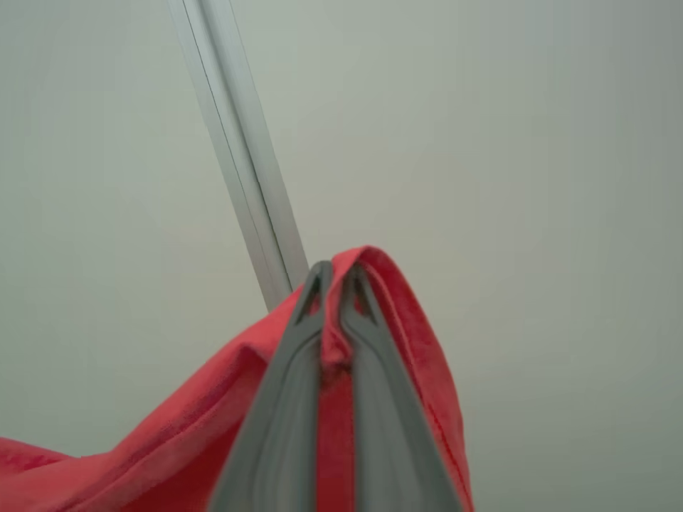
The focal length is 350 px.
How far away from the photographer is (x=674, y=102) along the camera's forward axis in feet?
1.044

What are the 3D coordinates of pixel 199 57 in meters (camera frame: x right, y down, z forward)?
(-0.168, -0.235, 0.399)

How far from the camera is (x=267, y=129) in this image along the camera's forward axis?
0.392m

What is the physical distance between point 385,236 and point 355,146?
0.104 meters

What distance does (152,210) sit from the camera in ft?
1.409

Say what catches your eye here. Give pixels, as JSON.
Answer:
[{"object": "garment", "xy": [172, 441]}]

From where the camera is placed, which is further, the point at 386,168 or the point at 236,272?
the point at 236,272

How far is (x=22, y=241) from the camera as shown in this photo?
0.469 meters

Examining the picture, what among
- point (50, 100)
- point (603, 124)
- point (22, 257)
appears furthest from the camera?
point (22, 257)

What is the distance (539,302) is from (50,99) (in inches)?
25.55

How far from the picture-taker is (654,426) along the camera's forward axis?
1.294ft

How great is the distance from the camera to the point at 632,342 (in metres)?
0.376

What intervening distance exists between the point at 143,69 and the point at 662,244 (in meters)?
0.610

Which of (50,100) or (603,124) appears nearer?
(603,124)

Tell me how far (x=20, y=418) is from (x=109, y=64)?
571 millimetres

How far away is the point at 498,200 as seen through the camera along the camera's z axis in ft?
1.194

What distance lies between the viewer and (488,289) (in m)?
0.387

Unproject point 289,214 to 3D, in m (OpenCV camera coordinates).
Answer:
(-0.062, -0.049, 0.403)
